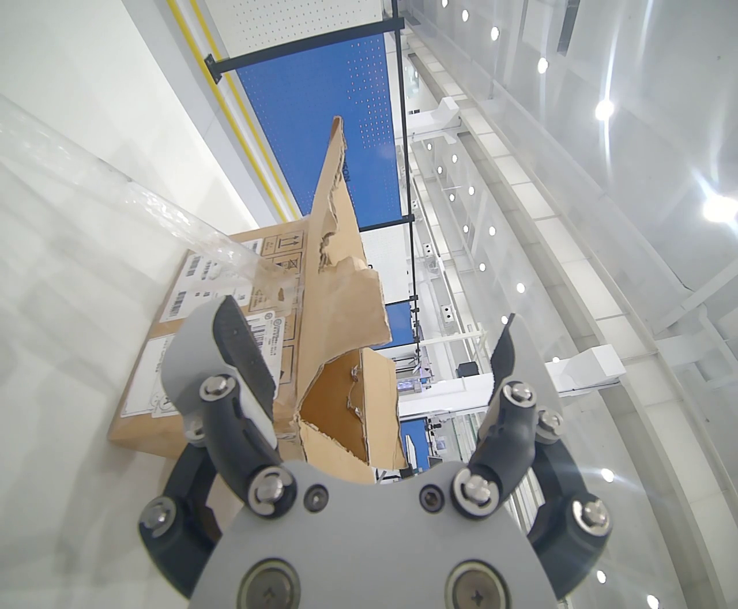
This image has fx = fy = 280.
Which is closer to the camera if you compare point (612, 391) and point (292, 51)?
point (292, 51)
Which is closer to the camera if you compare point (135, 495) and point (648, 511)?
point (135, 495)
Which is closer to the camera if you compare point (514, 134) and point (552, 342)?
point (552, 342)
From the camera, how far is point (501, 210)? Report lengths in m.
6.55 m
